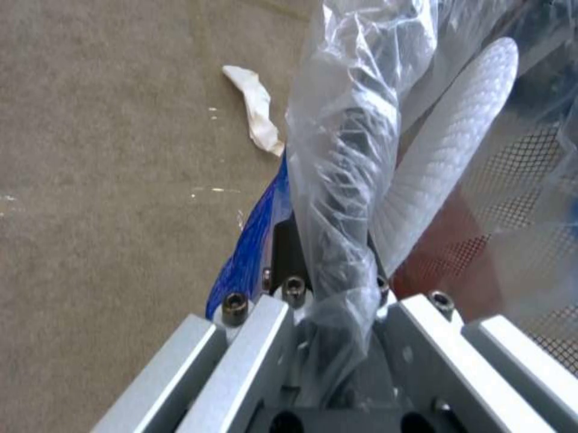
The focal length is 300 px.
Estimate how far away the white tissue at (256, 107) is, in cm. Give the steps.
Real size ~ 21.8 cm
Endpoints: (239, 66), (276, 156)
Size in the image = sqrt((276 - 239)**2 + (156 - 66)**2) = 97 px
Depth = focal length * real size / size in the image = 300 * 21.8 / 97 = 67.4 cm
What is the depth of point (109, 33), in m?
0.657
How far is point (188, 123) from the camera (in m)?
0.625
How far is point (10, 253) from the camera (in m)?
0.396
